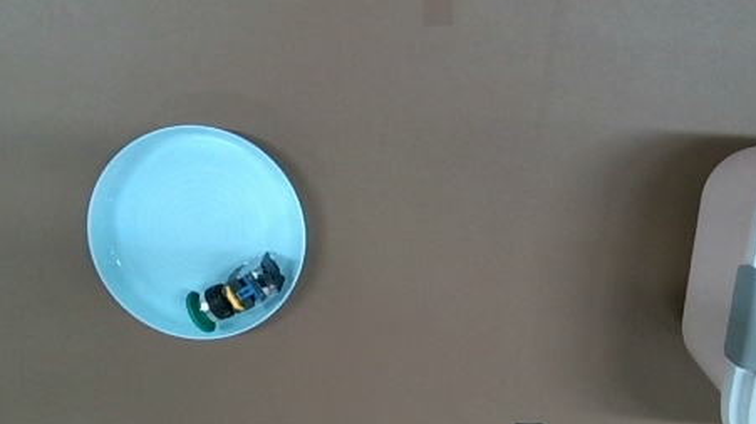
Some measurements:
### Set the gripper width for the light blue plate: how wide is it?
7.2 inches.

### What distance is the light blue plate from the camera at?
21.9 inches.

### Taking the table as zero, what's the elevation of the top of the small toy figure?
1.6 inches.

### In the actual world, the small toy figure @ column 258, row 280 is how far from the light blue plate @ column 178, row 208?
3.8 inches.

